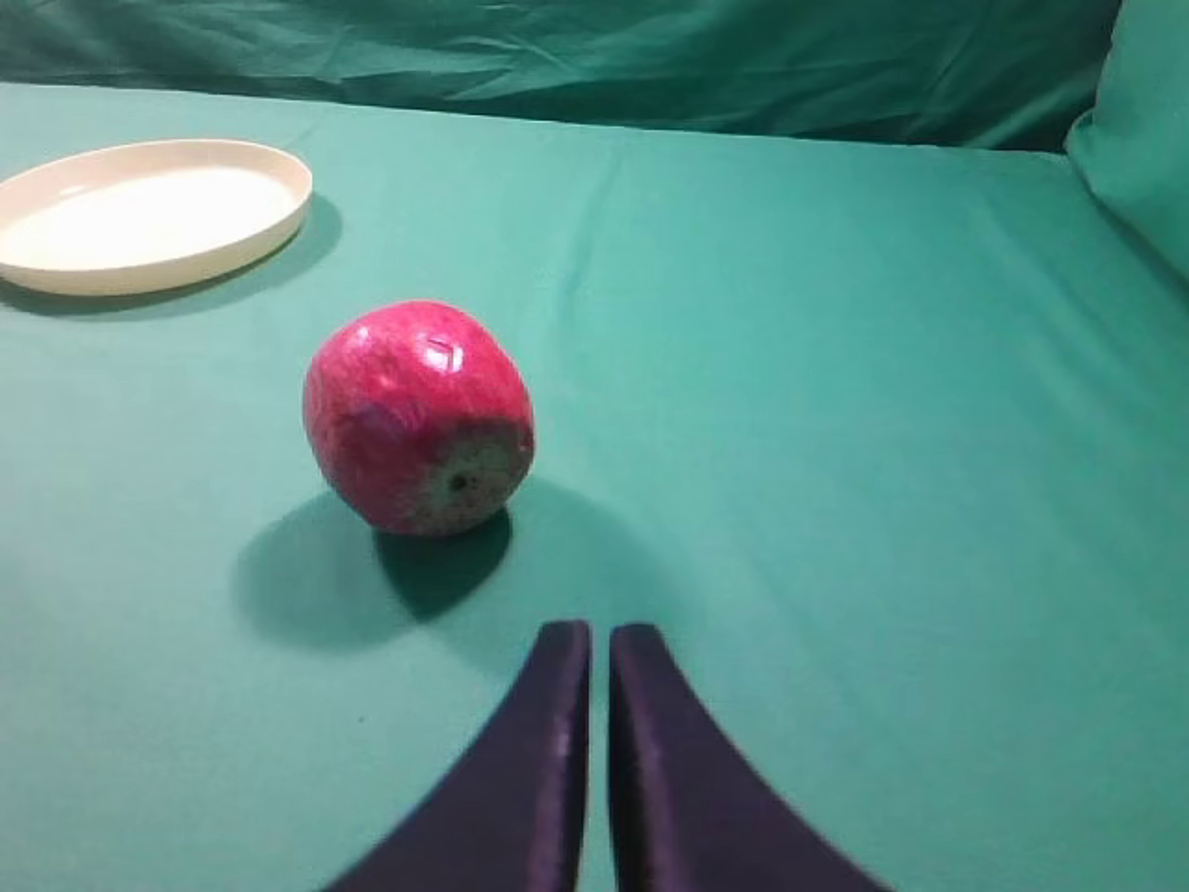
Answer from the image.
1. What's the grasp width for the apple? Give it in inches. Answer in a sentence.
In reality, the apple is 3 inches wide.
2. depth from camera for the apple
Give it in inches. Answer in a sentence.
As far as I can tell, the apple is 11 inches from the camera.
